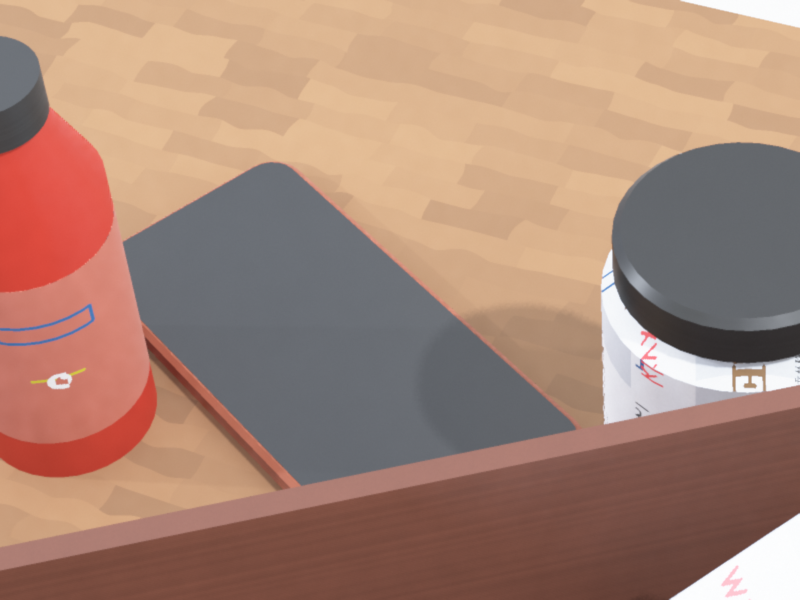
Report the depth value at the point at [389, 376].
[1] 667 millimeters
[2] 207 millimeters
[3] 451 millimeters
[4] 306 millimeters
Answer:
1
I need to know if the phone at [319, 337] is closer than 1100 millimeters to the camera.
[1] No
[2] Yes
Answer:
2
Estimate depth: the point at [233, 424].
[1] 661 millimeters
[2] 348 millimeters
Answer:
1
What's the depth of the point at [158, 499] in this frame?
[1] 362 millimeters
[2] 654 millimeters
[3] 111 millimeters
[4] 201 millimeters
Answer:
2
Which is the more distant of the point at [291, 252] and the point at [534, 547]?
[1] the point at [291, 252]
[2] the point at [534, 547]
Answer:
1
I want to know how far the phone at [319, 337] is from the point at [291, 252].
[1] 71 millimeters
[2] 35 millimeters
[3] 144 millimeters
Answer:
2
